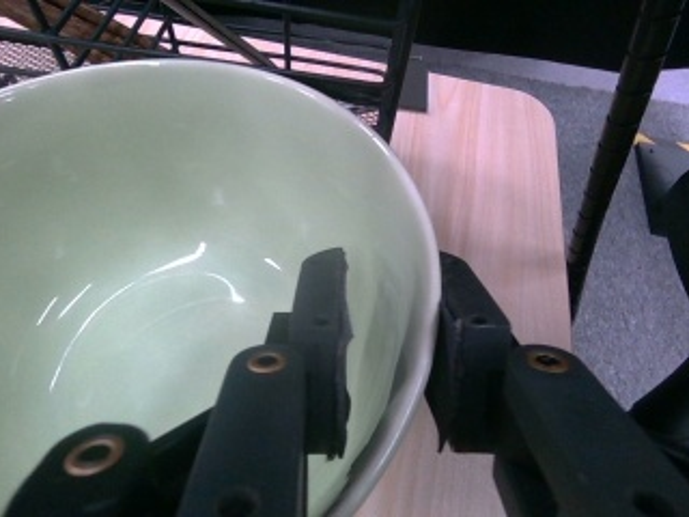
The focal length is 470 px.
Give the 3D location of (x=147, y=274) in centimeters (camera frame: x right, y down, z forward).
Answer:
(-7.5, 0.6, 17.6)

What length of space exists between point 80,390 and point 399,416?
0.129 m

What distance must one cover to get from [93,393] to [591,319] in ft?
3.252

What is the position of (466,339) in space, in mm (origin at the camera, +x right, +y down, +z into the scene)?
(19, 13, 74)

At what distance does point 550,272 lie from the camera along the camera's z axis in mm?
221

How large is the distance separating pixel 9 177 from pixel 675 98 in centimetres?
164.6

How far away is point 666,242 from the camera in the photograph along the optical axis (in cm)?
107.9

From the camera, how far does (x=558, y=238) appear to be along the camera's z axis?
0.232 metres

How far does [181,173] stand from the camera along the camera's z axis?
0.547 feet

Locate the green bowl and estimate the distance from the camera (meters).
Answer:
(95, 281), 0.168 meters

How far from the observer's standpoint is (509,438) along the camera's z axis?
0.238ft

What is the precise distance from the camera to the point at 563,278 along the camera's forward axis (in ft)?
0.721

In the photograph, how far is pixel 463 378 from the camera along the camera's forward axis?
0.075 metres

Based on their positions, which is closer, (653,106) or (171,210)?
(171,210)

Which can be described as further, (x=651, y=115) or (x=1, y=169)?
(x=651, y=115)

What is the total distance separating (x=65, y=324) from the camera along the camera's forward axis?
0.163 metres

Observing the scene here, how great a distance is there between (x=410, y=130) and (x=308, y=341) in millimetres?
211
